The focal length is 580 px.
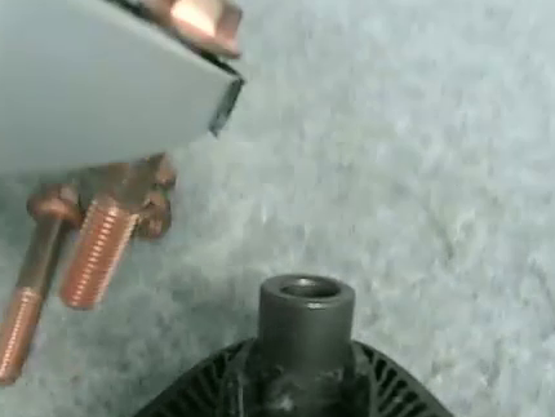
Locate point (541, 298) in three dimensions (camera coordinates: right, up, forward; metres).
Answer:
(0.098, -0.034, 0.209)

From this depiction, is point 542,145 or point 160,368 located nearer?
point 160,368

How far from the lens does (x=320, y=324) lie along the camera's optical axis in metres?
0.105

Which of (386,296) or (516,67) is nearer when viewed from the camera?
(386,296)

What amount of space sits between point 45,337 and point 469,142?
19.4 centimetres

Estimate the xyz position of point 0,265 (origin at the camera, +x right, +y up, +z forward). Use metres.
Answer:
(-0.099, -0.021, 0.219)

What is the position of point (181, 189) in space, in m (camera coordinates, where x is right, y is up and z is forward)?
(-0.039, 0.008, 0.245)

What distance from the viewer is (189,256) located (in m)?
0.222

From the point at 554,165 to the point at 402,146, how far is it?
7.0 cm

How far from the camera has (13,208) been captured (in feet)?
0.778

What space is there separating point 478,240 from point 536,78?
0.123m

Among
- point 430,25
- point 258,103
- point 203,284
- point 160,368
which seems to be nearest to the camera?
point 160,368

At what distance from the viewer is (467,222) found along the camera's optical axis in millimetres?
234

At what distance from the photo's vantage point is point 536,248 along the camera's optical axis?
0.225m

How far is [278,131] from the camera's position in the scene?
27.1 cm

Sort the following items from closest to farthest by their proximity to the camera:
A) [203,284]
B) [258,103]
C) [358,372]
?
[358,372] < [203,284] < [258,103]

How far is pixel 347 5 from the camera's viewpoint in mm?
345

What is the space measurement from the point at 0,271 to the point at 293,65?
16.9 centimetres

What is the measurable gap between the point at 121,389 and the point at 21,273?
5.9 cm

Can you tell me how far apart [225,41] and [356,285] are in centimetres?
11.4

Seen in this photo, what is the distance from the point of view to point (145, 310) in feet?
0.675

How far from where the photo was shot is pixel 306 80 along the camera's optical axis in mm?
297

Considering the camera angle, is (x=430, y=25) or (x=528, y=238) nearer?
(x=528, y=238)
